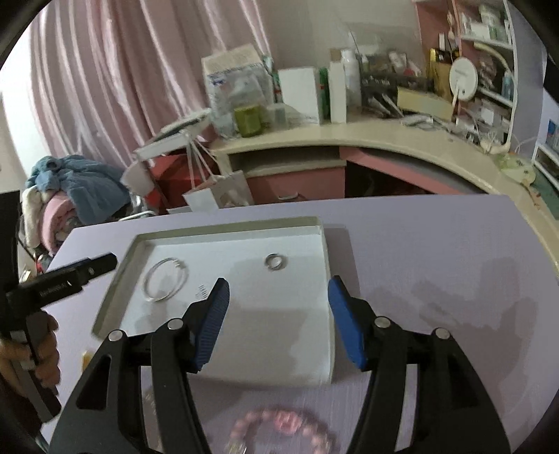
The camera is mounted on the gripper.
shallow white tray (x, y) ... [323, 251]
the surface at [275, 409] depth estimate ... 14 centimeters
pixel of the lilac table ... [436, 251]
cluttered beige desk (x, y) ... [367, 139]
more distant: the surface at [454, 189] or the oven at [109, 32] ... no oven in this image
